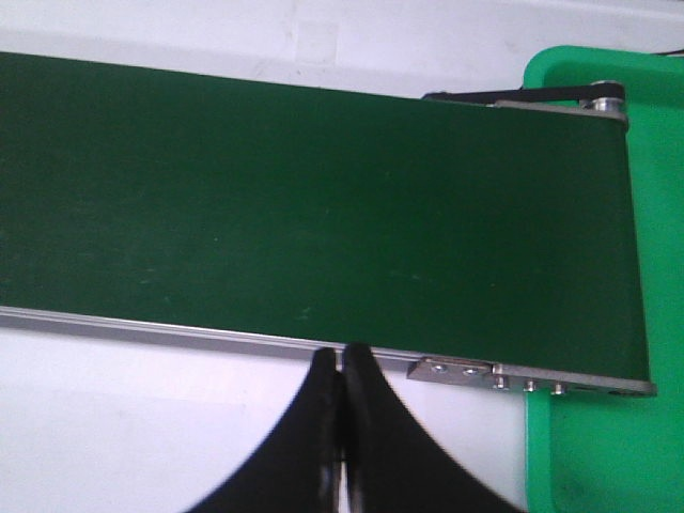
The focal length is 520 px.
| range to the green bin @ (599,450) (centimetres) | 30.9 |
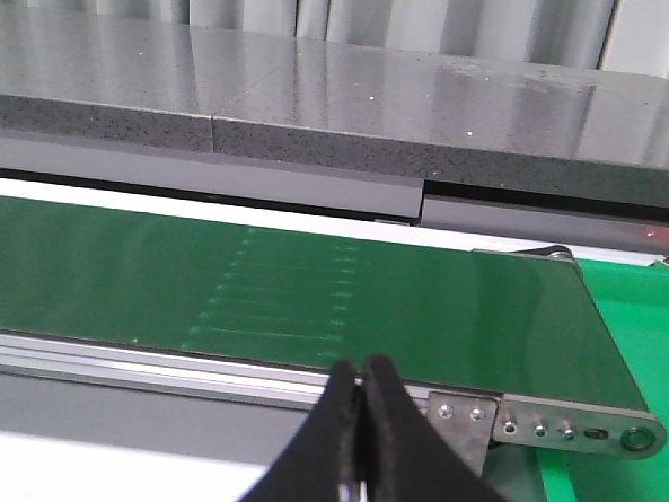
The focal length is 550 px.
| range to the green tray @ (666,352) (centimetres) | 43.4 |
